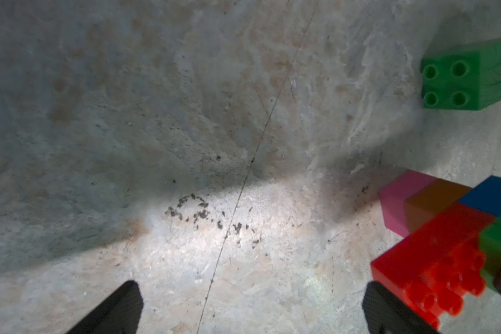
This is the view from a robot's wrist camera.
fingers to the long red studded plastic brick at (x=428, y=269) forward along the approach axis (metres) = 0.011
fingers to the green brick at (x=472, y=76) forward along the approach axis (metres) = 0.076
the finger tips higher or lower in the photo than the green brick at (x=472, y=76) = lower
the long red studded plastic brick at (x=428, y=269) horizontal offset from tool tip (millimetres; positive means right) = 80
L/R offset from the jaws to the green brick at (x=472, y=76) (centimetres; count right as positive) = 12.5
